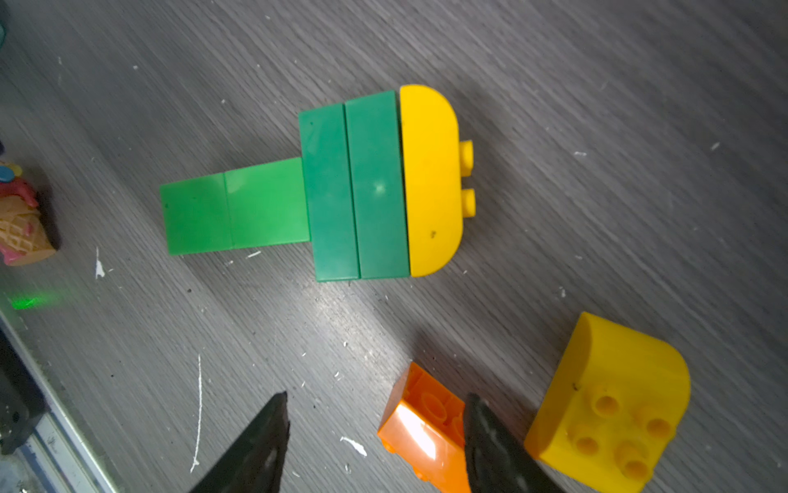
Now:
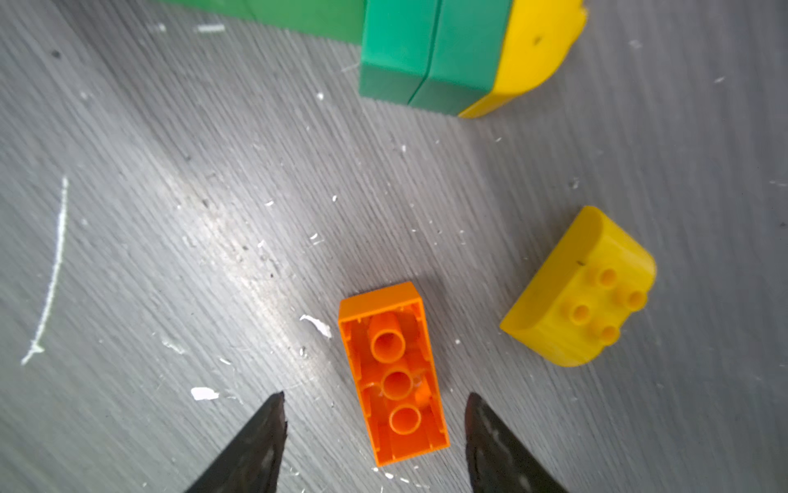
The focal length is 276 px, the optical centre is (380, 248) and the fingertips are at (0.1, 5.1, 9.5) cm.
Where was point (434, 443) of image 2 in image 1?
out of view
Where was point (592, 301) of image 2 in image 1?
[598, 432]
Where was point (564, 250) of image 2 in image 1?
[565, 366]
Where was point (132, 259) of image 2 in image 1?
[234, 401]
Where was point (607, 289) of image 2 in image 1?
[613, 418]
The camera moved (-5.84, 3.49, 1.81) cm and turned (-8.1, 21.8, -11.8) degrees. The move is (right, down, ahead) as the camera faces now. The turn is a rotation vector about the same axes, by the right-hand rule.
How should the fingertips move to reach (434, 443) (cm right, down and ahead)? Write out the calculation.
In image 1: out of view, so can't triangulate
Depth ~ 11.4 cm
Right of the camera ~ 2.2 cm
Down from the camera ~ 7.5 cm
Offset = (right, down, depth) - fingertips = (2.2, 7.5, 11.4) - (0.1, 5.1, 9.5) = (2.1, 2.4, 1.9) cm
Would closing now pinch that exact spot? no
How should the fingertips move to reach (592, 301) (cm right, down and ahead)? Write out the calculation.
In image 1: (598, 432)
Lens distortion: small
Without the rotation = (598, 432) rotated by (8.1, -21.8, 11.8) degrees = (426, 378)
Disparity in x = 426 - 592 = -166 px
Pixels from centre = 426 - 380 = 46 px
Depth = (focal length * move right - pixels from centre * move ahead) / disparity = (276 * (-5.84) - 46 * 1.81) / (-166) = (-1611.84 - 83.26) / (-166) = -1695.1 / (-166) = 10.2 cm
Right of the camera ~ 7.9 cm
Down from the camera ~ 1.8 cm
Offset = (right, down, depth) - fingertips = (7.9, 1.8, 10.2) - (0.1, 5.1, 9.5) = (7.8, -3.3, 0.7) cm
Would closing now pinch that exact spot? no
